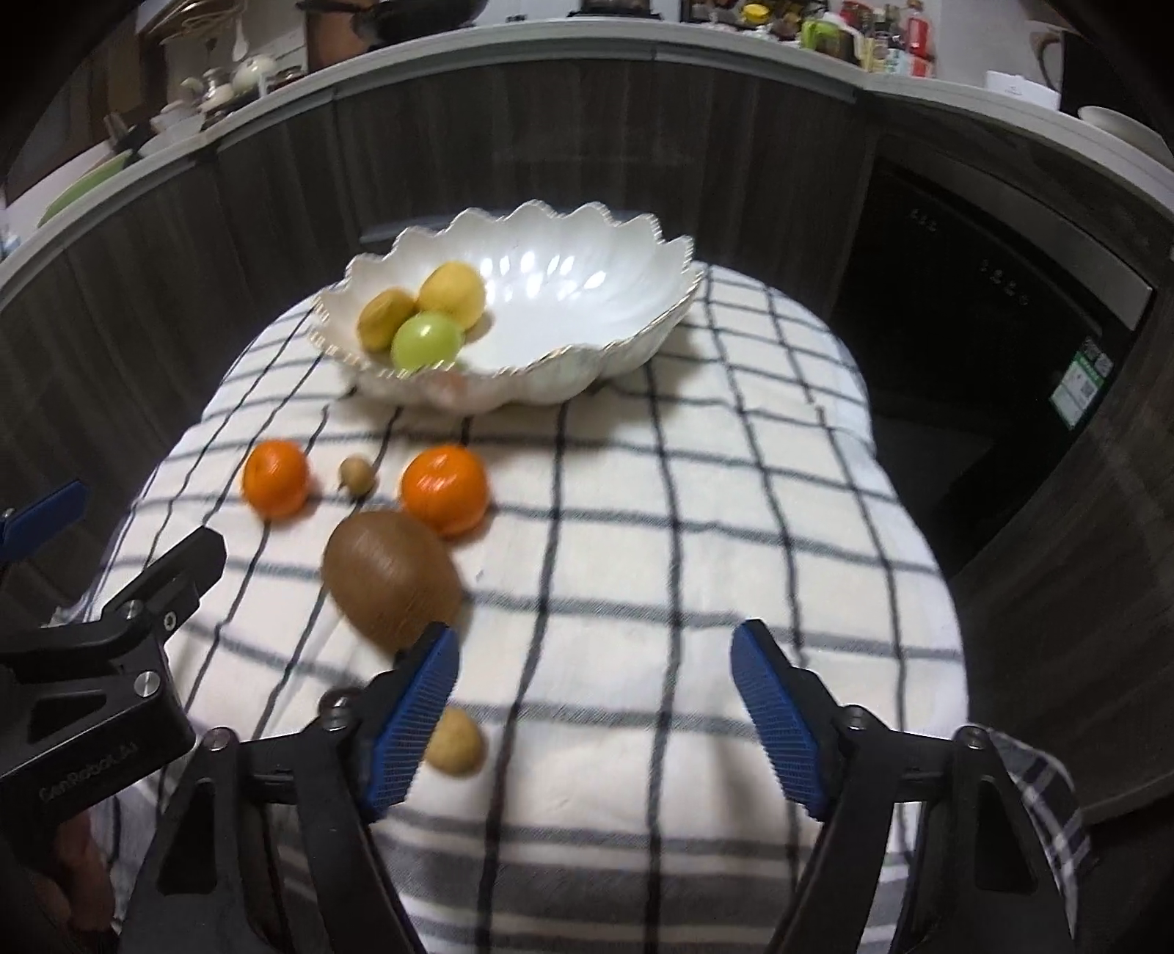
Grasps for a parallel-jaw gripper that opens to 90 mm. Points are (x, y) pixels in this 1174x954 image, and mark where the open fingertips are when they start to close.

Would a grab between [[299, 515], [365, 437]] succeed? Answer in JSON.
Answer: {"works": false, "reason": "slips"}

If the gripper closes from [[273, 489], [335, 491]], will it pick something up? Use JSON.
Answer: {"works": false, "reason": "finger_hits_object"}

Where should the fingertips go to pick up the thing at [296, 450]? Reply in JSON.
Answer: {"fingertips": [[244, 528], [325, 459]]}

